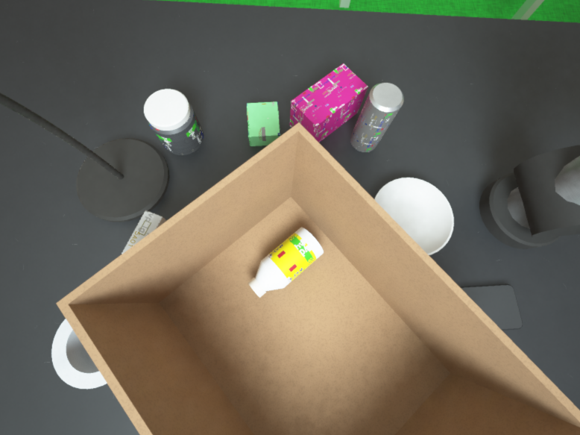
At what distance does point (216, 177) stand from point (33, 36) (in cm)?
51.2

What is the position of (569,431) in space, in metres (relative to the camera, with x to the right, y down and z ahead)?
(0.254, 0.194, 0.272)

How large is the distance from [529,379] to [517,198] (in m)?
0.321

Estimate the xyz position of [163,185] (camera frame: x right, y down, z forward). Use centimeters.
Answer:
(-22.4, -5.7, 52.3)

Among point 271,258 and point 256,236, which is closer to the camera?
point 271,258

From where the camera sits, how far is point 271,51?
630 millimetres

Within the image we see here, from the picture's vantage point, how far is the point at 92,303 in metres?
0.309

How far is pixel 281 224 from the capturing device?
1.724ft

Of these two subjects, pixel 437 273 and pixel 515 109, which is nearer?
pixel 437 273

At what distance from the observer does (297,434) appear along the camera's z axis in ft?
1.442

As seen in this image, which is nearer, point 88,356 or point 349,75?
point 88,356

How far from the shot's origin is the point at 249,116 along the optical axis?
1.788 ft

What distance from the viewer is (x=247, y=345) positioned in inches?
18.49

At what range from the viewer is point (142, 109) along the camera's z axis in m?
0.581

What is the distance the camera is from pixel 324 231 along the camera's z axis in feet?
1.684

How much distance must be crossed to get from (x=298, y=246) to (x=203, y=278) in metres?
0.171

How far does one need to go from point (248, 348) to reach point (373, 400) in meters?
0.208
